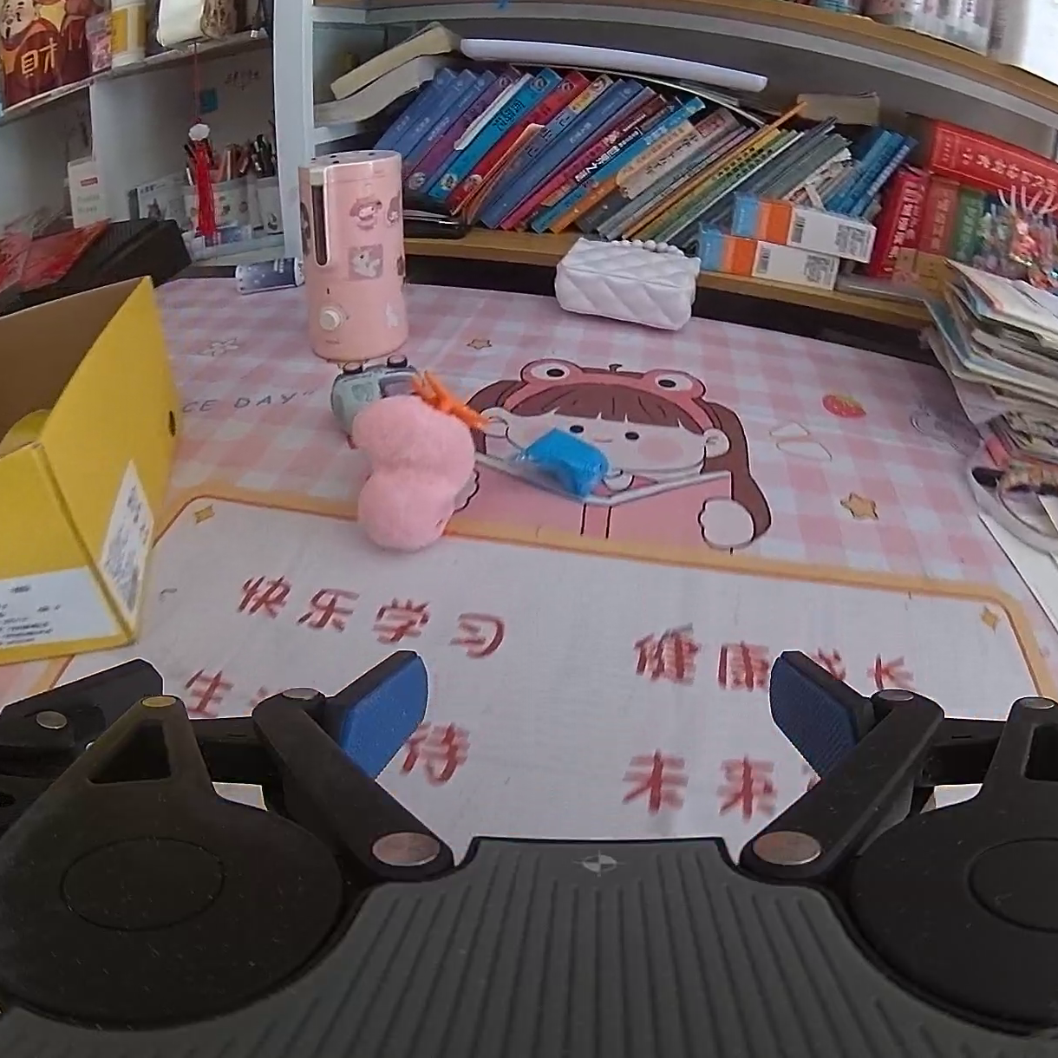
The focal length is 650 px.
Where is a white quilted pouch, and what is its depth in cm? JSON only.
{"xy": [625, 280], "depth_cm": 54.1}
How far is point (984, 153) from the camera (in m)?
0.545
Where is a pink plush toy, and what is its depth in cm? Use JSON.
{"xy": [418, 449], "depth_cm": 30.3}
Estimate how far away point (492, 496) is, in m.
0.367
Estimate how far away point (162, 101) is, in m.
0.703
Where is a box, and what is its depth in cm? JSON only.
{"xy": [780, 222], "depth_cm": 57.9}
